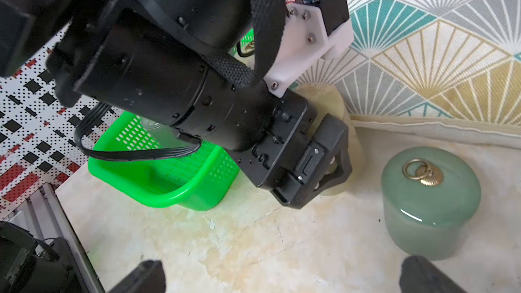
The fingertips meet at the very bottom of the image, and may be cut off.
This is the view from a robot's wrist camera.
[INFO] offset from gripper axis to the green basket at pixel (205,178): 9.5 cm left, 10.6 cm down
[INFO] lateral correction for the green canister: right
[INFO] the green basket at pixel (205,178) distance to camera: 32.6 cm
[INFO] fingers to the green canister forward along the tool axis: 12.2 cm
